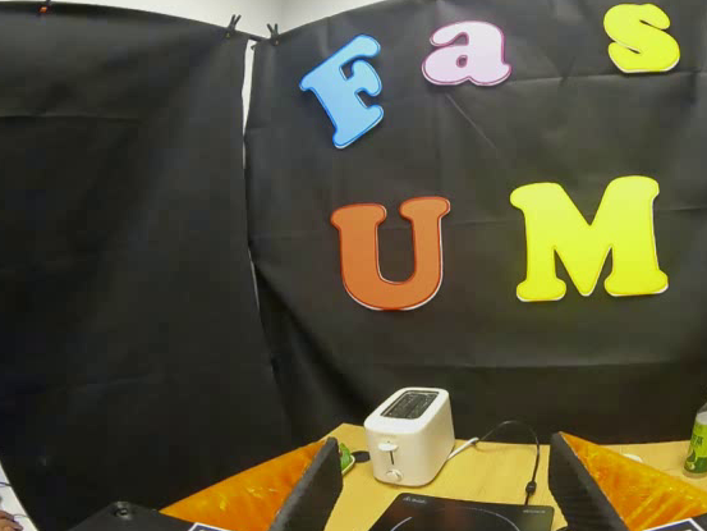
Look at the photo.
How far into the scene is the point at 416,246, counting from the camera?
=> 96.0 centimeters
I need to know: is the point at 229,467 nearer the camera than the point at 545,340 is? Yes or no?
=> no
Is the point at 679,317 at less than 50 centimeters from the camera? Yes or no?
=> no
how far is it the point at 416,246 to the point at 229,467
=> 87.1 centimeters
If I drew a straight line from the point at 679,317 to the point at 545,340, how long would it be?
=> 31.2 centimeters
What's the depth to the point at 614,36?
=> 67.8 centimeters
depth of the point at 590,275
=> 76.7 centimeters
